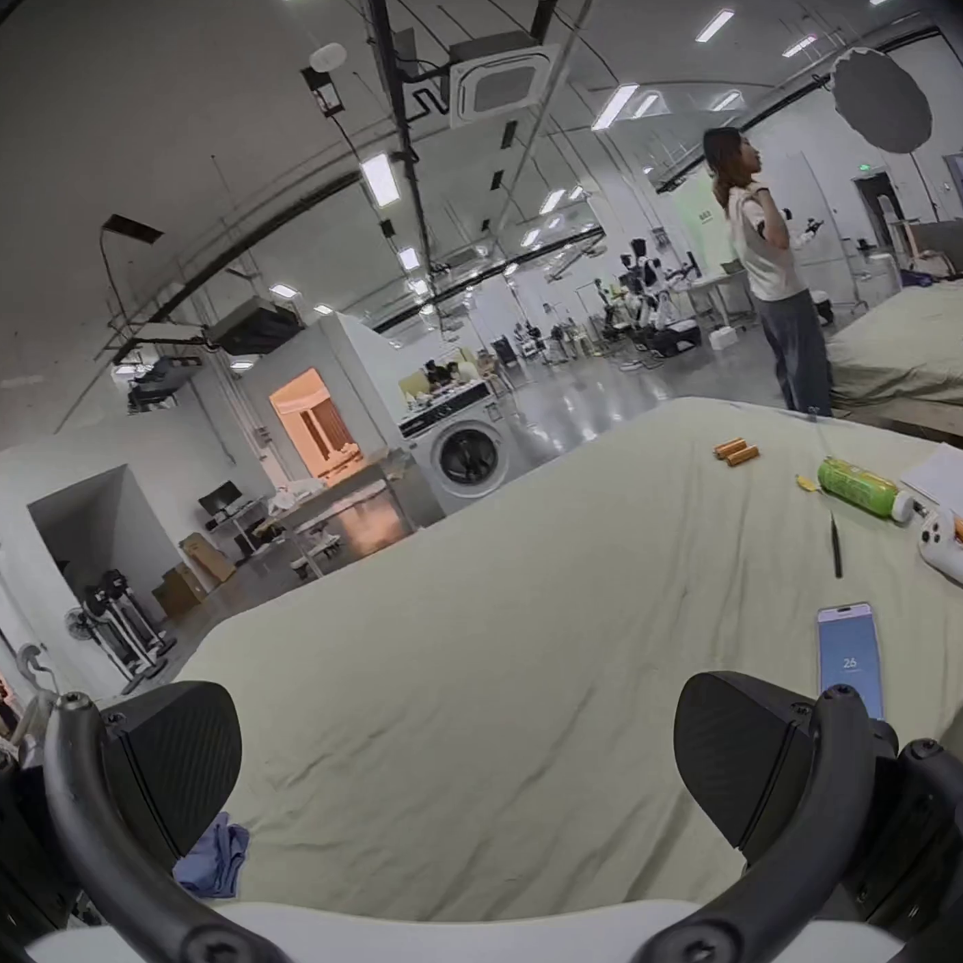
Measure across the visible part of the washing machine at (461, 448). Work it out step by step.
Physical size ≈ 61.5 cm
Endpoints: (422, 471), (510, 421)
Size in the image = √((510 - 422)² + (471 - 421)²) = 101 px
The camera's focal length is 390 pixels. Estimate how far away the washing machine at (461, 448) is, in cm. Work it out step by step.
Depth = focal length × physical size / size in the image = 390 × 61.5 / 101 = 237.5 cm
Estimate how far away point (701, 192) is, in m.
3.470
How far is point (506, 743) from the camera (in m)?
0.403
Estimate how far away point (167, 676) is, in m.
2.670
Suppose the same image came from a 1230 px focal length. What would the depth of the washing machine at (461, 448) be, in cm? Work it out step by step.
Depth = focal length × physical size / size in the image = 1230 × 61.5 / 101 = 749.0 cm
